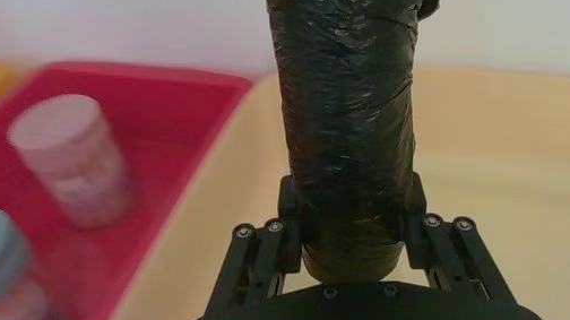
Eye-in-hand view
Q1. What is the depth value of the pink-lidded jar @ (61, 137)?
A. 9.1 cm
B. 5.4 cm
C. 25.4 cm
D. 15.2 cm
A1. C

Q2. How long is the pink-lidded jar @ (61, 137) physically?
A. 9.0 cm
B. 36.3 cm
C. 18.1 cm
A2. A

